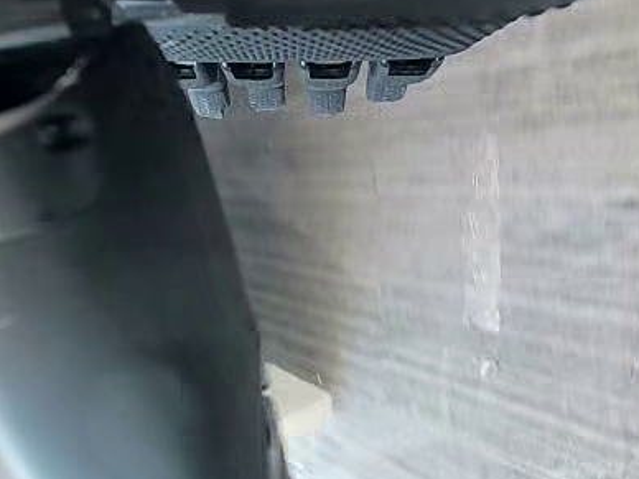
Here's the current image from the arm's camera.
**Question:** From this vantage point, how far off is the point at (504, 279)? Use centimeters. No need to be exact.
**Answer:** 72 cm

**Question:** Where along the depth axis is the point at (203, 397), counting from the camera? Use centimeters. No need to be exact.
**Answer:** 6 cm

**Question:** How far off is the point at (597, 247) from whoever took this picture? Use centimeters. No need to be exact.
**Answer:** 62 cm

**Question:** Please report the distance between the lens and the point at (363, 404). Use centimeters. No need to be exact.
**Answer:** 99 cm

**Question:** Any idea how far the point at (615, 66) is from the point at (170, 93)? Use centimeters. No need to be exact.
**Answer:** 64 cm

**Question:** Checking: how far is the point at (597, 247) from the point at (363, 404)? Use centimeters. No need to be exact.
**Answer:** 54 cm

